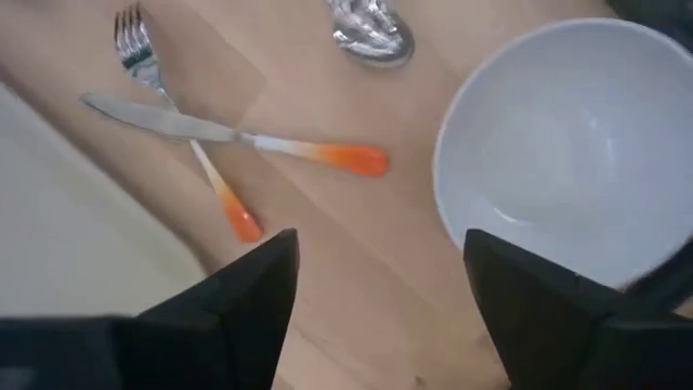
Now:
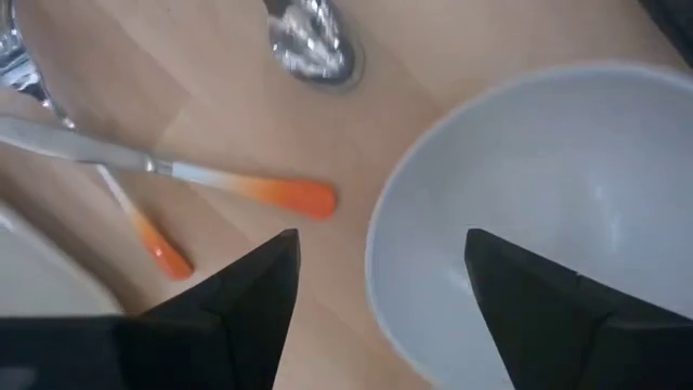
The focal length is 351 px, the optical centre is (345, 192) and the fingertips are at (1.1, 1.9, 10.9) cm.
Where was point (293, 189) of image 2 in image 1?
[351, 151]
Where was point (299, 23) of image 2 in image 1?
[363, 19]
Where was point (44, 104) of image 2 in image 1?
[158, 91]
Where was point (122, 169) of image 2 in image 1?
[211, 141]
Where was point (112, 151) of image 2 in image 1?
[204, 126]
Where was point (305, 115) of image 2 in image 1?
[363, 91]
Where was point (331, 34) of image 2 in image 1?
[390, 24]
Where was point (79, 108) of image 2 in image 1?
[181, 95]
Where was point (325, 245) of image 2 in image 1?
[379, 202]
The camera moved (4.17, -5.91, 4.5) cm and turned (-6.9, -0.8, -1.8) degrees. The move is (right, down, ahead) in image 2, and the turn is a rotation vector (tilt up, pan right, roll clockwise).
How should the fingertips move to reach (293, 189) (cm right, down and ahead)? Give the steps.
Same point in image 1: (351, 151)
Lens distortion: small
Without the rotation = (351, 151) rotated by (6.9, 0.8, 1.8) degrees = (358, 108)
Parallax in y = 108 - 189 = -81 px
Pixels from centre = 108 - 192 = -84 px
Depth = (focal length · move down - pixels from centre · move ahead) / parallax = (351 · (-5.91) - (-84) · 4.5) / (-81) = (-2074.41 - (-378)) / (-81) = -1696.41 / (-81) = 20.9 cm
Right of the camera = (x - centre x) · depth / focal length = (293 - 345) · 20.9 / 351 = -3.1 cm
Down from the camera = (y - centre y) · depth / focal length = (189 - 192) · 20.9 / 351 = -0.2 cm
Offset = (right, down, depth) - fingertips = (-3.1, -0.2, 20.9) - (1.1, 1.9, 10.9) = (-4.2, -2.1, 10.0) cm
Would closing now pinch that exact spot? no
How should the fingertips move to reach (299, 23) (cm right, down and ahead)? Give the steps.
Same point in image 1: (363, 19)
Lens distortion: small
Without the rotation = (363, 19) rotated by (6.9, 0.8, 1.8) degrees = (376, -37)
Parallax in x = 376 - 299 = 77 px
Pixels from centre = 376 - 345 = 31 px
Depth = (focal length · move right - pixels from centre · move ahead) / parallax = (351 · 4.17 - 31 · 4.5) / 77 = (1463.67 - 139.5) / 77 = 1324.17 / 77 = 17.2 cm
Right of the camera = (x - centre x) · depth / focal length = (299 - 345) · 17.2 / 351 = -2.3 cm
Down from the camera = (y - centre y) · depth / focal length = (23 - 192) · 17.2 / 351 = -8.3 cm
Offset = (right, down, depth) - fingertips = (-2.3, -8.3, 17.2) - (1.1, 1.9, 10.9) = (-3.4, -10.2, 6.3) cm
Would closing now pinch that exact spot? no
